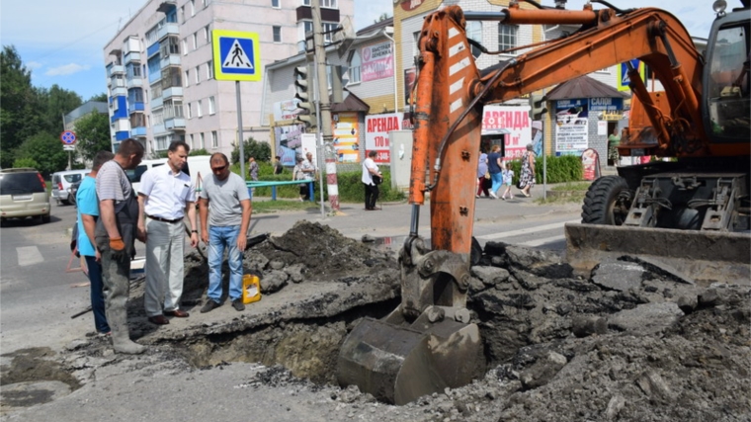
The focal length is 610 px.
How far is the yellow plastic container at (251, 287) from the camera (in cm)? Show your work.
Edge pixels: (251, 273), (251, 303)
Physical size ~ 34.5 cm
Size in pixels = 303 - 273 = 30 px
Distance from the camera = focal length * physical size / size in pixels = 610 * 34.5 / 30 = 701.5 cm
